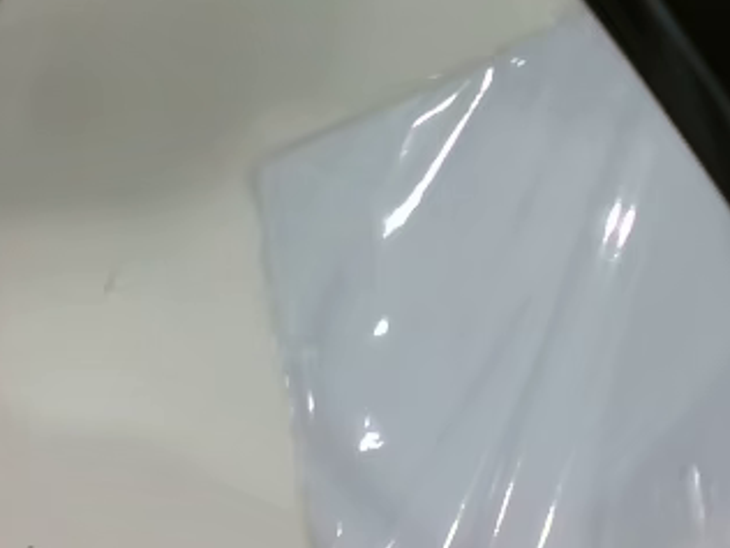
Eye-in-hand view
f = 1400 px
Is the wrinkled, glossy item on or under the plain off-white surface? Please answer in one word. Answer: On
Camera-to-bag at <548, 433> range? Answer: 32.2cm
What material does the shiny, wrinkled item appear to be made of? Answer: Thin, glossy plastic
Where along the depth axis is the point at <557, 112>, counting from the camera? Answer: 36.4cm
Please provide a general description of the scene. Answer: A glossy, pale bluish-grey plastic item, resembling a bag or wrapper, lies on a plain off-white surface. Its creases catch bright reflections of light. A dark object is partly visible in the upper right corner.
